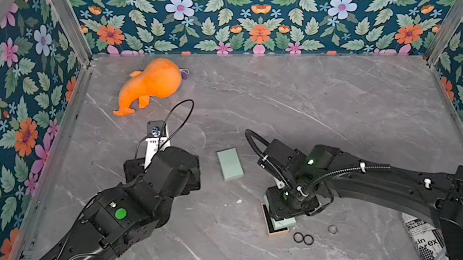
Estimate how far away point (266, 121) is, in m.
1.063
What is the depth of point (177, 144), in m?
1.023
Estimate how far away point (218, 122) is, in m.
1.064
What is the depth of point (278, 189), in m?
0.770
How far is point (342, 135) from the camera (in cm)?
103.1
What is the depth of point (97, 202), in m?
0.515
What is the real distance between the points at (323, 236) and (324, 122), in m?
0.323
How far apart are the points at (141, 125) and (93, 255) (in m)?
0.610
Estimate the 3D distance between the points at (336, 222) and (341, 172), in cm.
38.2
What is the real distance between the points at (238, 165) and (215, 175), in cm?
6.9
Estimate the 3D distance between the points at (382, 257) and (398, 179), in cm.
41.2
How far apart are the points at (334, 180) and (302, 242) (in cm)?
35.1
